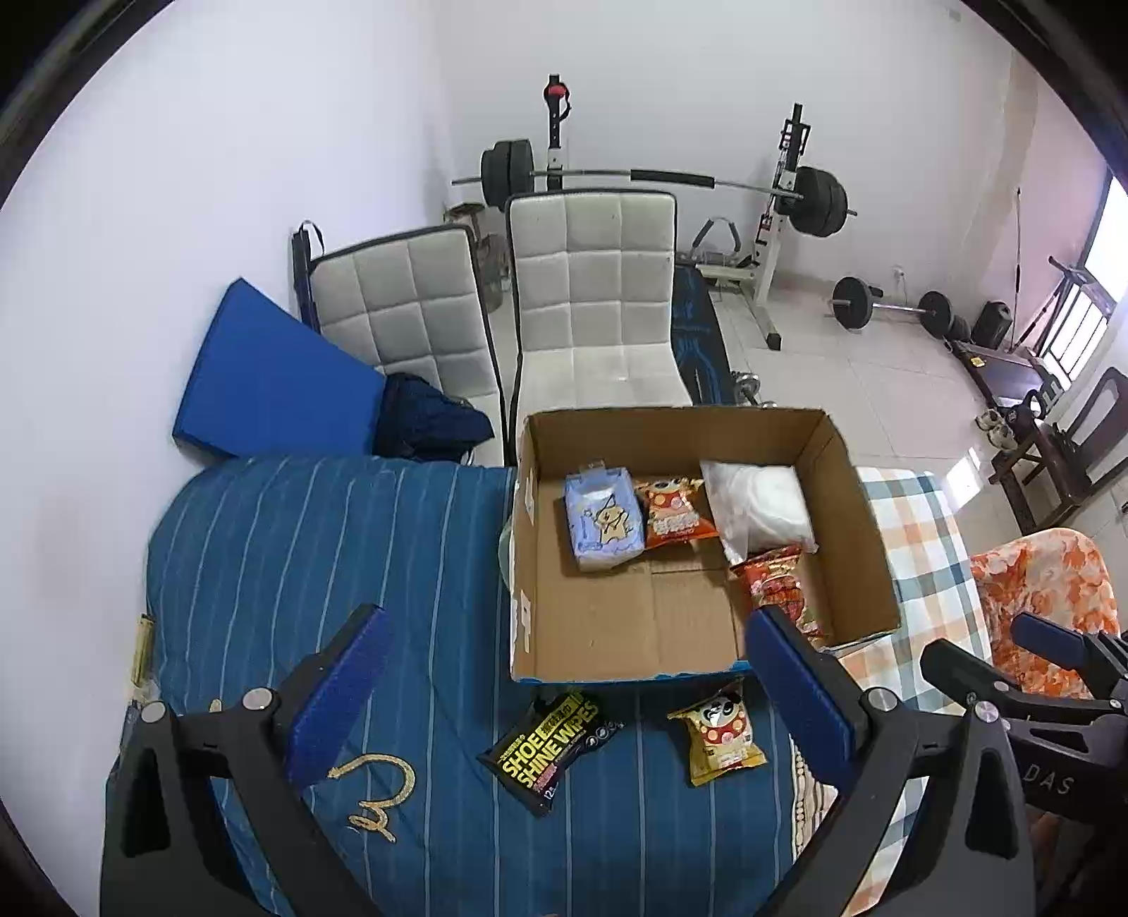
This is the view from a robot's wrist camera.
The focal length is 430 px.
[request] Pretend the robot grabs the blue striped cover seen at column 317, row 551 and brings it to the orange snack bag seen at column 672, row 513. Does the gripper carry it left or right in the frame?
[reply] Right.
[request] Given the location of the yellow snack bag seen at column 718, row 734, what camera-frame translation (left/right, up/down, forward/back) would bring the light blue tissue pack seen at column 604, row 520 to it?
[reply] 0.099 meters right, 0.188 meters down, 0.115 meters back.
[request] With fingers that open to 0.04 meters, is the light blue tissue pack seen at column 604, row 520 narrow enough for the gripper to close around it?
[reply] No.
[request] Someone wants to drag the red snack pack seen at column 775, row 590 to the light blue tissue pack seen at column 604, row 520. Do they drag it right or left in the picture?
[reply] Left.
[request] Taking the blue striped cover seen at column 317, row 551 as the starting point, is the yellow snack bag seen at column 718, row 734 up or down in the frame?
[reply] Down.
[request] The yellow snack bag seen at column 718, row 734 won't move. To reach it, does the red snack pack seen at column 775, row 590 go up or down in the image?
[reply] Down.
